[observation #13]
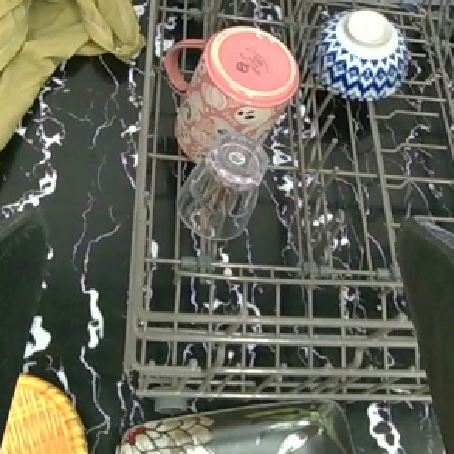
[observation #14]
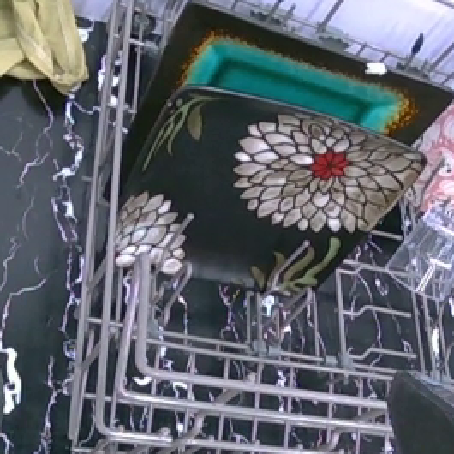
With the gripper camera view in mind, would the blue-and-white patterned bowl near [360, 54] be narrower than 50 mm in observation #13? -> no
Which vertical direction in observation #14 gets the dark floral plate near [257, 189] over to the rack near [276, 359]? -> down
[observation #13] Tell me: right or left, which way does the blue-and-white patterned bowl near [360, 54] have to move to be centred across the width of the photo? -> left
